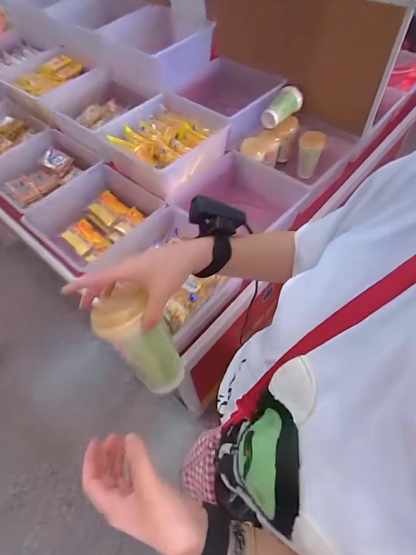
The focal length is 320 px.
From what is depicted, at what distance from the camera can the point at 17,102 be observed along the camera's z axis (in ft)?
3.85

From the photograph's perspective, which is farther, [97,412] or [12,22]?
[97,412]

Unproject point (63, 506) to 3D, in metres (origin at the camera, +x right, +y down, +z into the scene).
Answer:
(-0.564, 0.895, 1.267)

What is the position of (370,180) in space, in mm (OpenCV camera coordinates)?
(153, -91, 305)

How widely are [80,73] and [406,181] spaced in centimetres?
129.4

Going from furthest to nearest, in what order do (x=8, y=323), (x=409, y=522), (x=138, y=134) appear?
(x=8, y=323) > (x=138, y=134) > (x=409, y=522)

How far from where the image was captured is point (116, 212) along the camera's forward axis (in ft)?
3.32

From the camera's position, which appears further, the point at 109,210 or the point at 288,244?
the point at 109,210

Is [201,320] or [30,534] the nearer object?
[201,320]

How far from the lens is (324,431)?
231 mm

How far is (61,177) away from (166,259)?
897mm

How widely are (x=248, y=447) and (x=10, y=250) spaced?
221.2 centimetres

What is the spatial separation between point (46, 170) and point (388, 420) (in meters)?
1.27

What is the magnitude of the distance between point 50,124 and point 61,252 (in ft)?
1.89

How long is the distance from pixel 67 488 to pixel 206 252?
1416mm

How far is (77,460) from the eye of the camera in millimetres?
1421

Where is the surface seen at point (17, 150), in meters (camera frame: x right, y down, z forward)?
(-0.638, -0.427, 1.087)

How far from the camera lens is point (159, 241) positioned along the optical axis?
0.88m

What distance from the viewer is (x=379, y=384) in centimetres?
20.5

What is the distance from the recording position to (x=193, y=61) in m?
1.18

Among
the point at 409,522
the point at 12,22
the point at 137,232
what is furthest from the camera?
the point at 12,22

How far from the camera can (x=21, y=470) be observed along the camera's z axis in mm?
1350

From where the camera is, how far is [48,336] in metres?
1.58
